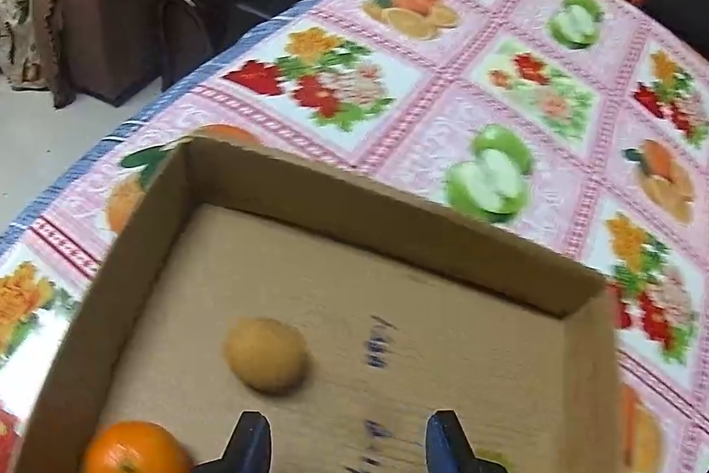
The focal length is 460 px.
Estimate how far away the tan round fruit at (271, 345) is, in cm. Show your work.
Actual size ≈ 2.7 cm
Endpoints: (254, 390), (281, 321)
Size in pixels = √((281 - 254)² + (390 - 321)²) = 74 px
Distance = focal length · actual size / size in pixels = 460 · 2.7 / 74 = 16.8 cm
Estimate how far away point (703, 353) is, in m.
0.235
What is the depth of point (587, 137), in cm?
29.8
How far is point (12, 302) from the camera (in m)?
0.166
